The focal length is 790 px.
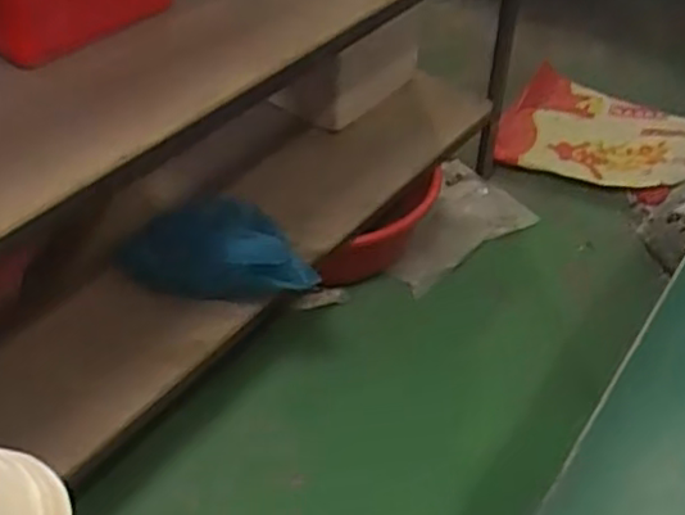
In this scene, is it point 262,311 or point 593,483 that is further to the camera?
point 262,311

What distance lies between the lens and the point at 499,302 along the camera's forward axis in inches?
58.96

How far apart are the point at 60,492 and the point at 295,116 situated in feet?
4.030

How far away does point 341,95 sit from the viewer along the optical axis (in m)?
1.399

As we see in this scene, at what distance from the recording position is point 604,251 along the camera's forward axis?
1.557 meters

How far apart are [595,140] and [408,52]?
0.520 meters

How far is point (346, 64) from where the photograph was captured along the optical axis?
52.34 inches

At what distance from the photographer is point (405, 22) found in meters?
1.369

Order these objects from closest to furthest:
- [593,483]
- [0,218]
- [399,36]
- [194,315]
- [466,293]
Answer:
[593,483] < [0,218] < [194,315] < [399,36] < [466,293]

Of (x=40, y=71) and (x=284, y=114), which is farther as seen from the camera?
(x=284, y=114)

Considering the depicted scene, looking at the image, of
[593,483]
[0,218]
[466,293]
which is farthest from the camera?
[466,293]

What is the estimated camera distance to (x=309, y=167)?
142.1cm

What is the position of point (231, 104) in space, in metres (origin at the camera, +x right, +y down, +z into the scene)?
(-0.125, -0.172, 0.902)

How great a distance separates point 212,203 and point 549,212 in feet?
2.492

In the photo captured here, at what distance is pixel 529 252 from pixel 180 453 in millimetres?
775

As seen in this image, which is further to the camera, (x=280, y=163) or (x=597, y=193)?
(x=597, y=193)

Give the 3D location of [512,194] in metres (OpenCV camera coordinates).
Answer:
(0.356, -0.132, 1.654)

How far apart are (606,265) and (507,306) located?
22.2cm

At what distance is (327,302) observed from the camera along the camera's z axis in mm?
1464

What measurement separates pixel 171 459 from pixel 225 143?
57.3 cm

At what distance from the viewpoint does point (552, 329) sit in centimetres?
144.3

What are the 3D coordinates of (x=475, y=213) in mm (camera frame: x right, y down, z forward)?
(273, -90, 1625)

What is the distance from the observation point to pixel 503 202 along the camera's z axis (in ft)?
5.402
